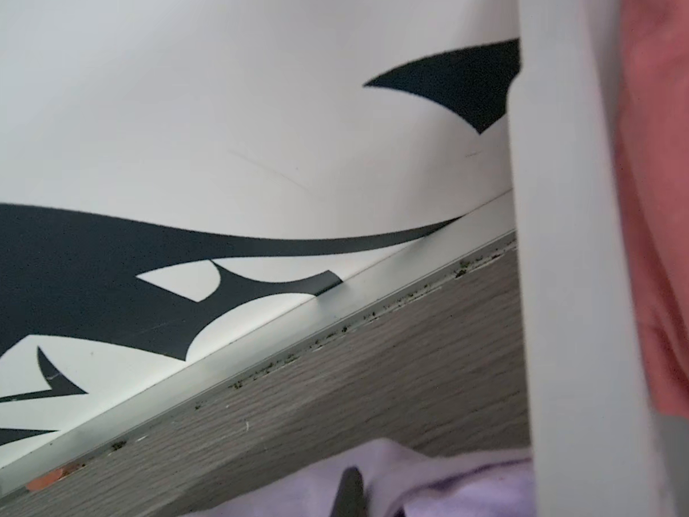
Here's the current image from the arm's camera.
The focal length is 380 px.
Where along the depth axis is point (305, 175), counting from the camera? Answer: 143 mm
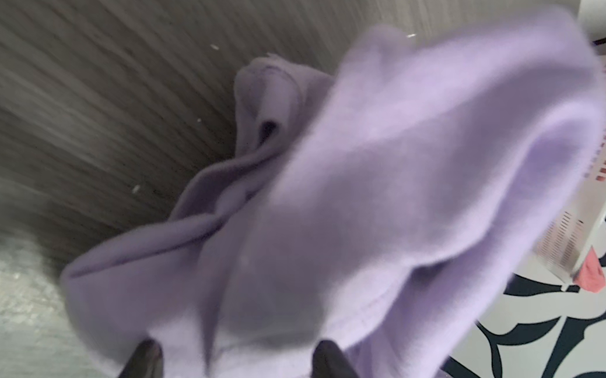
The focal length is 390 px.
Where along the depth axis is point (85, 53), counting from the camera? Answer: 83 mm
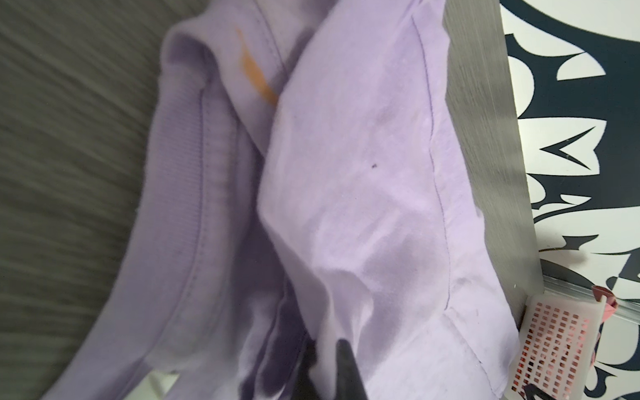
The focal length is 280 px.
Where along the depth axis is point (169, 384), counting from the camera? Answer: 89 mm
